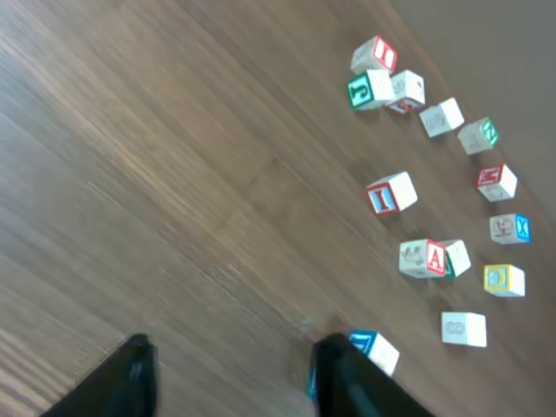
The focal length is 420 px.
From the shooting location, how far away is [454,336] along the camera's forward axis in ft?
1.40

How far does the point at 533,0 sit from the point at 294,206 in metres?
0.33

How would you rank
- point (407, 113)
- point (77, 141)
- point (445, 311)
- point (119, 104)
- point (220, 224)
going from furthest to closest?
point (407, 113), point (445, 311), point (220, 224), point (119, 104), point (77, 141)

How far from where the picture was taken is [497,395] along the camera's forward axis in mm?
469

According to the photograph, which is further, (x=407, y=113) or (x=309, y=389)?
(x=407, y=113)

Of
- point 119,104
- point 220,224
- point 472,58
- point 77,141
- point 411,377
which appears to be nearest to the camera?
point 77,141

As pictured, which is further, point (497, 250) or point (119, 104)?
point (497, 250)

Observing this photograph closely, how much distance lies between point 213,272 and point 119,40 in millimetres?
178

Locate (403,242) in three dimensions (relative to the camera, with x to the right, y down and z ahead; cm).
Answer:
(12.3, 3.4, 42.9)

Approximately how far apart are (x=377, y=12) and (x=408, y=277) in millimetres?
295

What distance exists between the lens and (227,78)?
339mm

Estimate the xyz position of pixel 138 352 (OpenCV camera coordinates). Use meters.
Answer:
(-0.028, 0.028, 0.081)

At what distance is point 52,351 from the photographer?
0.23 m

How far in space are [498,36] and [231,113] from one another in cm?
33.5

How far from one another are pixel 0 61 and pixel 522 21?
48.9cm

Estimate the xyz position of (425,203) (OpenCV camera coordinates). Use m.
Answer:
(0.156, -0.005, 0.463)

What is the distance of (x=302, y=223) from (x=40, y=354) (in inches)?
8.39

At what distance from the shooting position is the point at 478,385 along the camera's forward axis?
1.492 ft

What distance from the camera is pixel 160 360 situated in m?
0.27

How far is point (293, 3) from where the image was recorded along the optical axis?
402 millimetres

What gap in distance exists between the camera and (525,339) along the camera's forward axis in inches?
20.70

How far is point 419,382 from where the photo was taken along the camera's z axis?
1.321 ft

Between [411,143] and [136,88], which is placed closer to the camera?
[136,88]
